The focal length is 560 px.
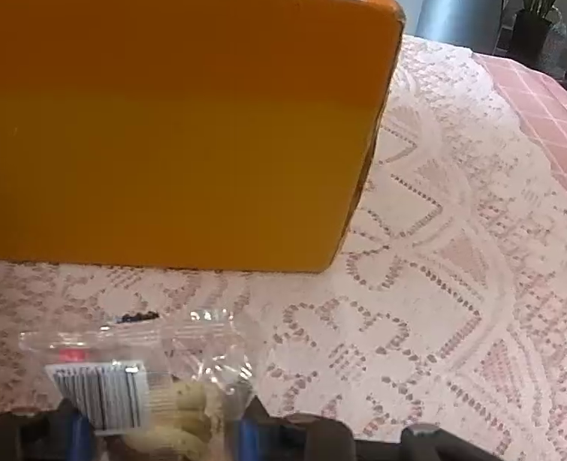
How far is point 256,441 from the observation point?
99 millimetres

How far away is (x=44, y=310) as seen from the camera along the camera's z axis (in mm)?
194

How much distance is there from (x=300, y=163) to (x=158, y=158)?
5.0 centimetres

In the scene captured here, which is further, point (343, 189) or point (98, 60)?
point (343, 189)

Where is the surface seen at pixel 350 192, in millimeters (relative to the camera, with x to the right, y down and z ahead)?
(25, -14, 211)

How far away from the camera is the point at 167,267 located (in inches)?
8.72

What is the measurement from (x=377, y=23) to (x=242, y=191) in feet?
0.251

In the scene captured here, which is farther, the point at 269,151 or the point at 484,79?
the point at 484,79

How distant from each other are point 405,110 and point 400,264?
0.542 ft

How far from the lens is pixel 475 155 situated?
358mm

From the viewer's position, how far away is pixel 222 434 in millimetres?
115

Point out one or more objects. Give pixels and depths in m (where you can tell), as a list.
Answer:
- pink lace cloth (475, 293)
- barcode (104, 397): 0.105 m

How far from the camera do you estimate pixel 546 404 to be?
8.21 inches

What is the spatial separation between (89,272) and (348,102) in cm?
11.8

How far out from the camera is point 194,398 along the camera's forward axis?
0.372 feet

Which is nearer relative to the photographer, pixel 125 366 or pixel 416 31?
pixel 125 366

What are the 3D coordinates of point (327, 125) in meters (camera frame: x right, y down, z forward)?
(0.015, -0.036, 0.190)

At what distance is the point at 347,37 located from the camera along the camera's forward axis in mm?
170
